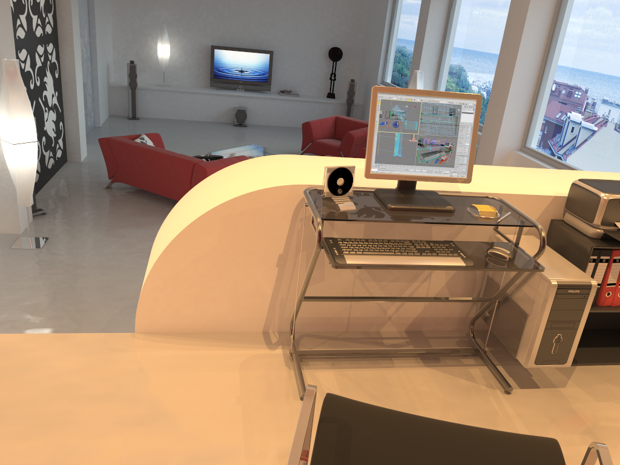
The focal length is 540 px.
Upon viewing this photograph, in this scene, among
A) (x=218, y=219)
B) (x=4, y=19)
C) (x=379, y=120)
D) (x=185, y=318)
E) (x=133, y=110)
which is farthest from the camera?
(x=133, y=110)

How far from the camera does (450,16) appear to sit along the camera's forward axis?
320 inches

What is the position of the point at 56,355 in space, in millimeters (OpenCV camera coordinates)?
(-1055, 510, 2235)

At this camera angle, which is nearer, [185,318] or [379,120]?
[379,120]

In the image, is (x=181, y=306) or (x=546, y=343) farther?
(x=181, y=306)

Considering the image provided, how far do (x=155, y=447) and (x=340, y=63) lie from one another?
1162 centimetres

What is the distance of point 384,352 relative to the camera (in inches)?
95.7

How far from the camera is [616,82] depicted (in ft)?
15.6

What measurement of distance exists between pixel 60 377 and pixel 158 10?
1089 cm

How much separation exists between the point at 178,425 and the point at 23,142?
4015mm

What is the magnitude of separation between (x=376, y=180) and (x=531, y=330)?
3.00 ft

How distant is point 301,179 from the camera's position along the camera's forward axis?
7.73ft

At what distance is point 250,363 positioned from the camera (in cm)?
231

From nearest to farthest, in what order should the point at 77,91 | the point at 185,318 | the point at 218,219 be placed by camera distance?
the point at 218,219, the point at 185,318, the point at 77,91

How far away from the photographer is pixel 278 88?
40.7ft

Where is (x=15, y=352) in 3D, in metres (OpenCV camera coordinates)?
(-1.22, 0.50, 2.23)

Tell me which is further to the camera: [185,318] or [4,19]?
[4,19]

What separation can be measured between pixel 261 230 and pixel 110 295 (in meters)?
2.80

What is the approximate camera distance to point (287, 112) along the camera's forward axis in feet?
39.5

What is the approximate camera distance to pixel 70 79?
7.67m

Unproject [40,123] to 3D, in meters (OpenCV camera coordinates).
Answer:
(-3.40, -1.38, 6.77)

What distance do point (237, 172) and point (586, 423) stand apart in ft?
6.08

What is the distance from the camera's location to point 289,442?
191 centimetres
